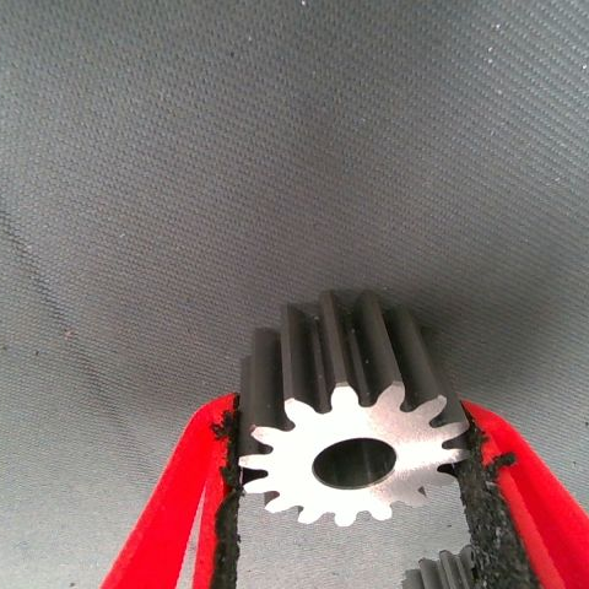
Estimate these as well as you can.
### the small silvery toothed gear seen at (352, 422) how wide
40mm

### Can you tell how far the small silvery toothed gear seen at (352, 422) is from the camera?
77mm

